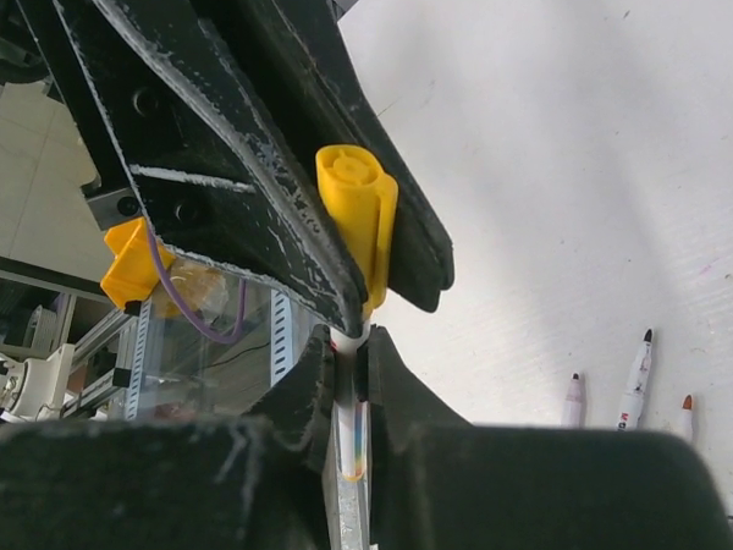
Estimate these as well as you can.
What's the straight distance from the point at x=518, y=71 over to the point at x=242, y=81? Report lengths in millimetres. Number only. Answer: 335
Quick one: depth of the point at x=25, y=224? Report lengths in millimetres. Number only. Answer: 2323
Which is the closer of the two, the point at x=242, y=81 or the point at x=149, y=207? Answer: point at x=242, y=81
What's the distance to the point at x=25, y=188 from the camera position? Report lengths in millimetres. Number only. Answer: 2347
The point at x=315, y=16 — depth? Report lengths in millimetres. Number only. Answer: 106
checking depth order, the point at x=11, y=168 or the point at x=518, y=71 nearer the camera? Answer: point at x=518, y=71
